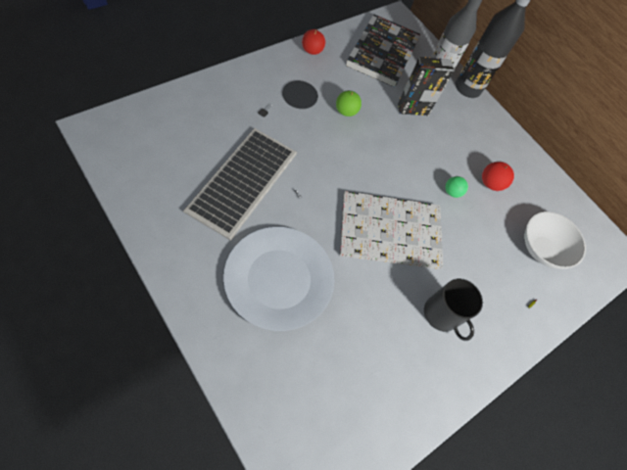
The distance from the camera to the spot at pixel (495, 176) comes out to 3.9 feet.
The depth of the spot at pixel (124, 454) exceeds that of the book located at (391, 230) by 1.7 feet.
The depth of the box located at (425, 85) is 4.0 feet.
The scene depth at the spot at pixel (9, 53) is 7.7 feet.
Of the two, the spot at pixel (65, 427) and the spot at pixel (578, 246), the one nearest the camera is the spot at pixel (578, 246).
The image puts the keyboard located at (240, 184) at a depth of 3.7 feet.
